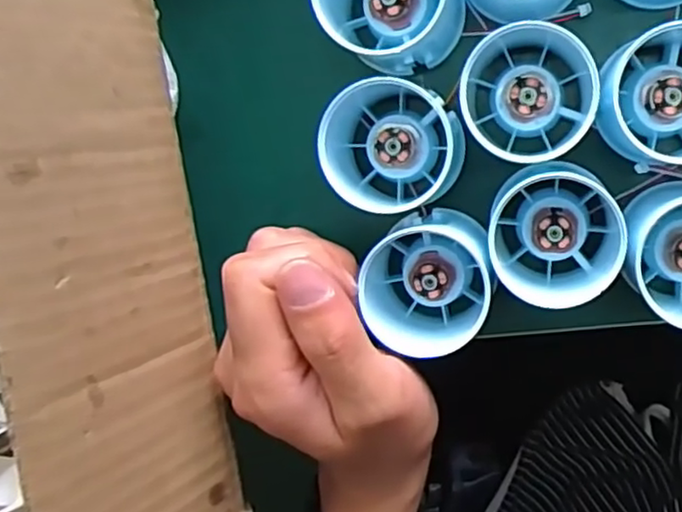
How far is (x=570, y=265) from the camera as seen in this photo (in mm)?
277

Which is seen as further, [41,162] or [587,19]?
[587,19]

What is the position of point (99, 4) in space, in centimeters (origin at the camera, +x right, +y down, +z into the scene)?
(-8.3, -8.9, 24.4)

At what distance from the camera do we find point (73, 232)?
235 mm

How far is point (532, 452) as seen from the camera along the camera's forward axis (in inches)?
18.02

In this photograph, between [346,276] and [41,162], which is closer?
[41,162]

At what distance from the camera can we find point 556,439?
456 mm

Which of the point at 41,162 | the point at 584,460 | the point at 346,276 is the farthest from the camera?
the point at 584,460

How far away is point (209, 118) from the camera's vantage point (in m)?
0.319

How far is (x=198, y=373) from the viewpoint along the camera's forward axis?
273 millimetres

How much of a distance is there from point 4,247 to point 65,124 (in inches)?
1.74

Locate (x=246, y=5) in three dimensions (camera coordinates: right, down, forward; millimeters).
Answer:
(-42, -118, 313)

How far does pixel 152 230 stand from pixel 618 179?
0.193m

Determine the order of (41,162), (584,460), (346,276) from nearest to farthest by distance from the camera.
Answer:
(41,162) < (346,276) < (584,460)

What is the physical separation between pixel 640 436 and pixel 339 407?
0.967ft

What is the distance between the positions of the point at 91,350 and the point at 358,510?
134 millimetres

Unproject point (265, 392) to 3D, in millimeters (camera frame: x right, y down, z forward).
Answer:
(-24, 47, 244)

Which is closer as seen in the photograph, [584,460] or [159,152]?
[159,152]

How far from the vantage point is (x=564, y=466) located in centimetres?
45.4

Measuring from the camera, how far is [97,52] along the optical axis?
0.242 m

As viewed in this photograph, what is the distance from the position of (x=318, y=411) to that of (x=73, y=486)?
0.079 meters

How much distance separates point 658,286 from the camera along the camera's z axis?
0.891 feet

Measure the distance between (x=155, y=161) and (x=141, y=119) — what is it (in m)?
0.016
